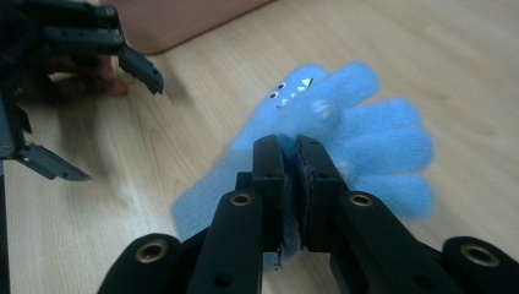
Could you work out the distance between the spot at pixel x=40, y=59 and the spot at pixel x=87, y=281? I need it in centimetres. 15.6 centimetres
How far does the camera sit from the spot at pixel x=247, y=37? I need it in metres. Somewhere near 0.285 metres.
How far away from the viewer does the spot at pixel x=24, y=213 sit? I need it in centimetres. The camera is 20.5 centimetres from the spot at pixel x=24, y=213.
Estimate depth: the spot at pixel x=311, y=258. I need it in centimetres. The depth is 16.9 centimetres.
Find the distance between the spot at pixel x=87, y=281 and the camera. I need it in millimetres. 175 millimetres.
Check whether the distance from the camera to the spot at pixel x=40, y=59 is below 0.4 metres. Yes
